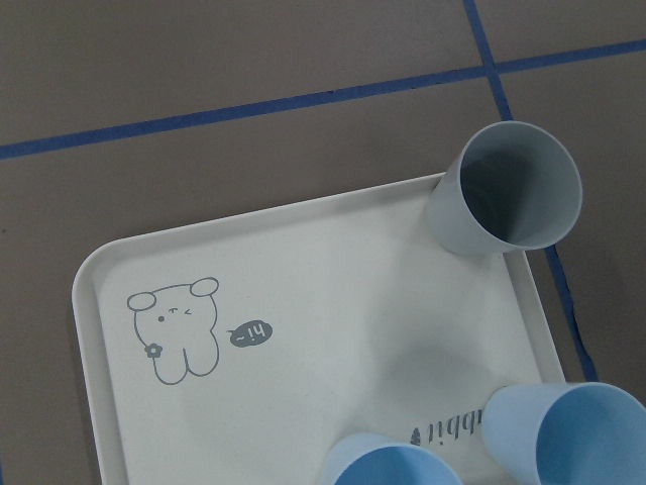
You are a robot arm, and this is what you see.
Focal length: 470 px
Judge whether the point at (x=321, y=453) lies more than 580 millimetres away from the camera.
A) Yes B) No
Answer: B
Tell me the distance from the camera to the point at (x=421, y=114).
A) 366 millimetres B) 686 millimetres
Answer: A
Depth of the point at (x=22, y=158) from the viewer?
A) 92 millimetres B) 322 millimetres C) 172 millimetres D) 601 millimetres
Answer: B
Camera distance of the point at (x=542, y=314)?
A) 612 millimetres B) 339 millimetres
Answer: B
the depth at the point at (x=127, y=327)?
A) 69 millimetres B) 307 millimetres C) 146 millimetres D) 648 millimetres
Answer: B
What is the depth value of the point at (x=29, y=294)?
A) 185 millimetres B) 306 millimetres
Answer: B
